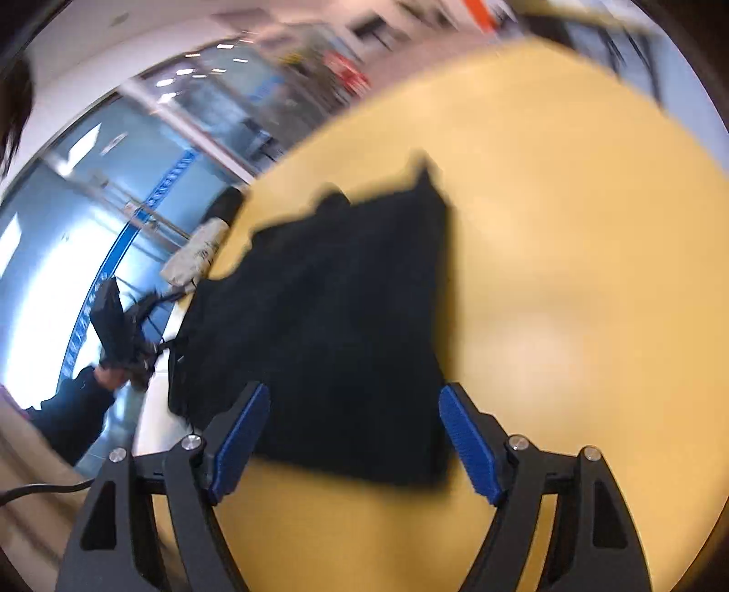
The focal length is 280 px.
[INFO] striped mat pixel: No striped mat visible
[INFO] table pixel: column 570, row 296
